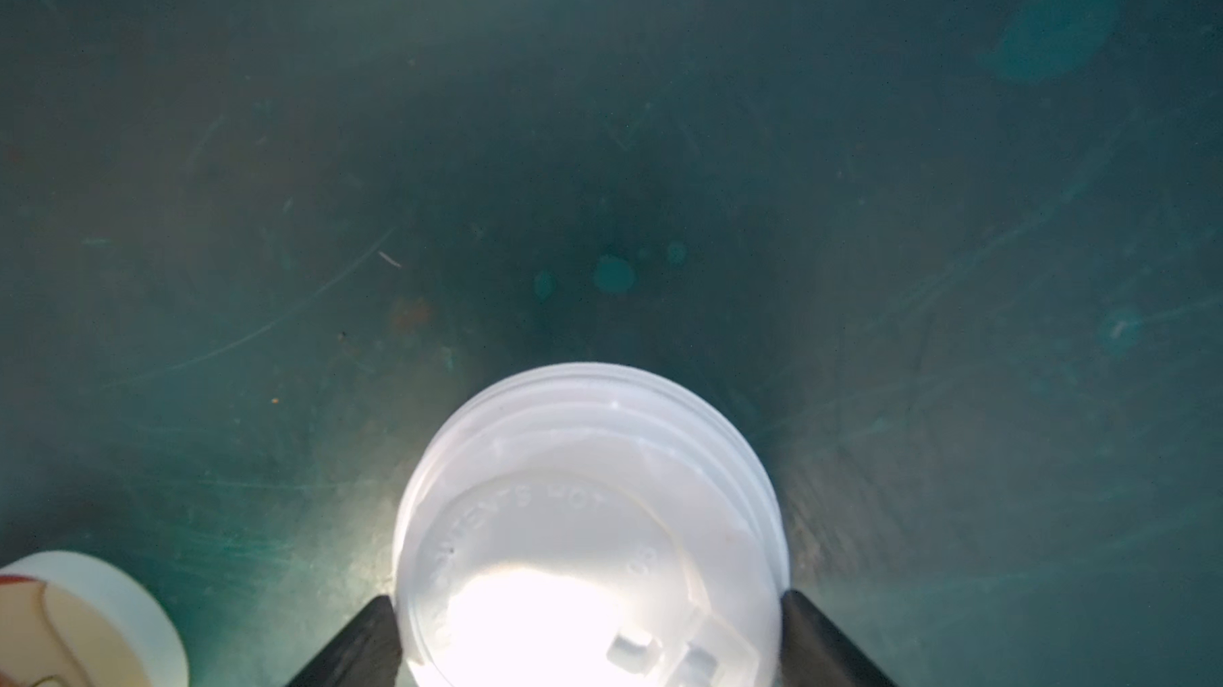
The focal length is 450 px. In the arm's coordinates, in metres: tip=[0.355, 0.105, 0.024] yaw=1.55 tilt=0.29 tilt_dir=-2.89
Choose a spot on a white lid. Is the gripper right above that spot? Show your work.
White lid: pixel (595, 566)
Where the gripper would land: (577, 629)
Error right in the picture ~ 0.004 m
Error up in the picture ~ 0.021 m
Picture right, in the arm's axes = (cos(yaw), sin(yaw)) = (cos(1.55), sin(1.55)) = (0.021, 1.000)
Picture up, in the arm's axes = (-sin(yaw), cos(yaw)) = (-1.000, 0.021)
Move = error right * picture right + error up * picture up = 0.004 * (0.021, 1.000) + 0.021 * (-1.000, 0.021) = (-0.021, 0.004) m
Goal = tip + move = (0.355, 0.105) + (-0.021, 0.004) = (0.334, 0.109) m
Distance to move = sqrt((-0.021)**2 + 0.004**2) = 0.021 m
Lined up (within 0.02 m)? 0.021 >= 0.02, so no
